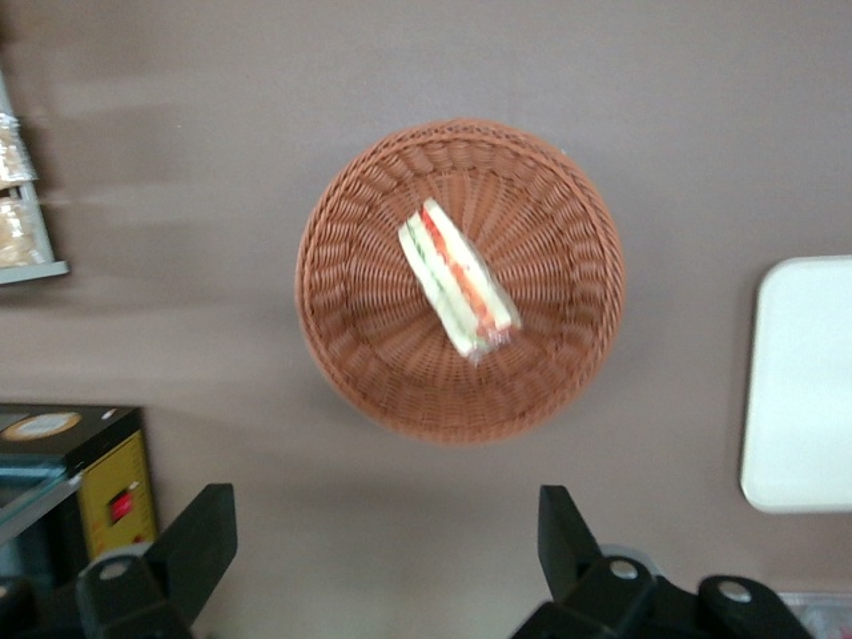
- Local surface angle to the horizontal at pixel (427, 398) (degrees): 52°
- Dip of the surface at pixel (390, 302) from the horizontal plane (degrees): 2°
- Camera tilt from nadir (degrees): 13°
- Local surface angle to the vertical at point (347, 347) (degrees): 32°
